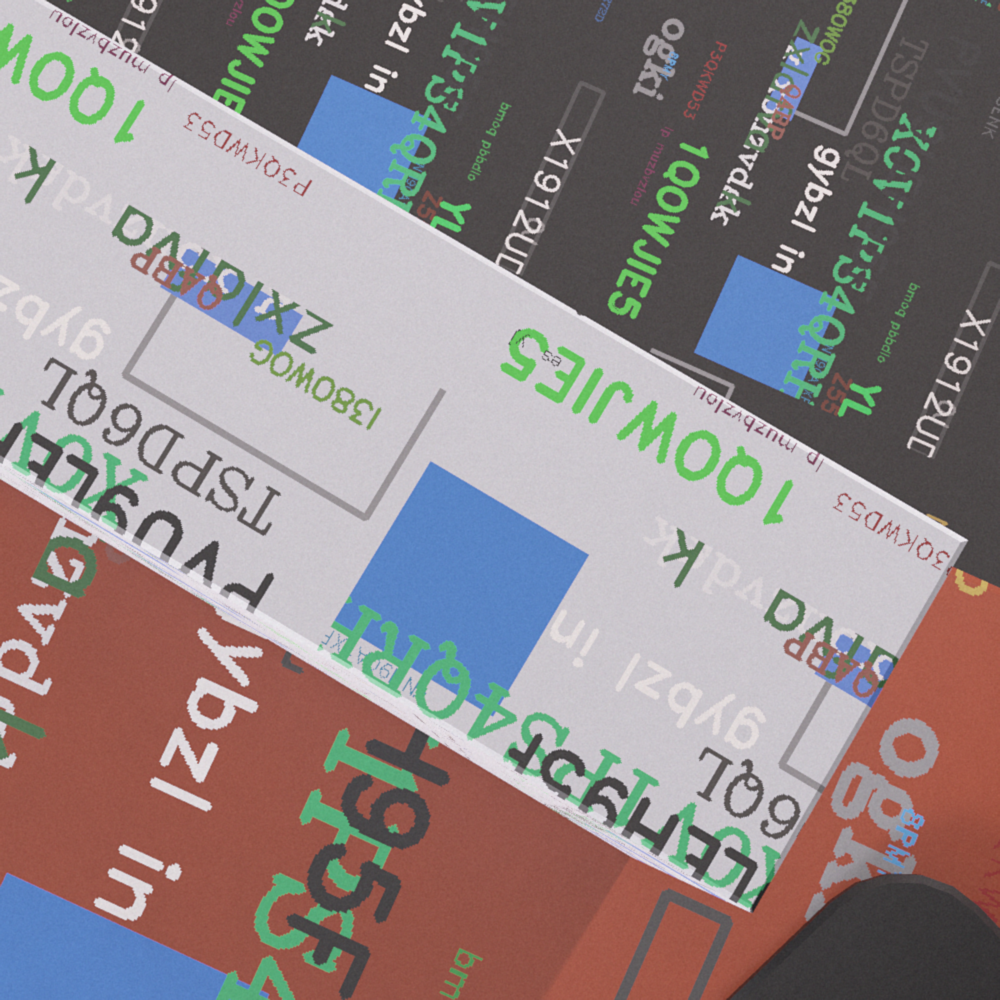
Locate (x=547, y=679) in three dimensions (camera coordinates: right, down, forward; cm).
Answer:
(0.6, 2.3, 32.6)

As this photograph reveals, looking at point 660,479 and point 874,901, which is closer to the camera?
point 660,479

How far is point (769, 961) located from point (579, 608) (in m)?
0.310

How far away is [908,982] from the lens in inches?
24.13

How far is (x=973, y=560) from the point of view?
1.330 metres

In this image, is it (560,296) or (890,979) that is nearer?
(890,979)

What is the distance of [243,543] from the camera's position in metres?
0.328

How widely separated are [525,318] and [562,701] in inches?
1.98

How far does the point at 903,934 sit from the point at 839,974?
0.060ft

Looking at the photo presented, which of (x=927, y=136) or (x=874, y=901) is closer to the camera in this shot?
(x=874, y=901)

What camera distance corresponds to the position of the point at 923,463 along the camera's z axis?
4.385 feet

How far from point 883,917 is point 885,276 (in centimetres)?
77.4

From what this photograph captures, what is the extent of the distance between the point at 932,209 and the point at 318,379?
1.063m

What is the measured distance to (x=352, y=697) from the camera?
63.1 cm

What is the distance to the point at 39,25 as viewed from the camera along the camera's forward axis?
1.102ft

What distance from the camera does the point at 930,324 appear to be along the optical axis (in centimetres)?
134.5

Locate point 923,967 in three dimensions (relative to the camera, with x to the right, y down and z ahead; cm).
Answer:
(10.3, 11.4, 61.3)

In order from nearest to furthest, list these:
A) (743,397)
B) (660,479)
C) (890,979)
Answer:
(660,479), (890,979), (743,397)

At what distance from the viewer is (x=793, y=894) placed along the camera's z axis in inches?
24.61

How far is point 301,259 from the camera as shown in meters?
0.332

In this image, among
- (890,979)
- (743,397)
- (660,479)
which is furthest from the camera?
(743,397)

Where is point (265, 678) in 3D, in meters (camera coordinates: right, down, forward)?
(-0.059, 0.045, 0.631)

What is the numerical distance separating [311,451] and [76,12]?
3.566 ft
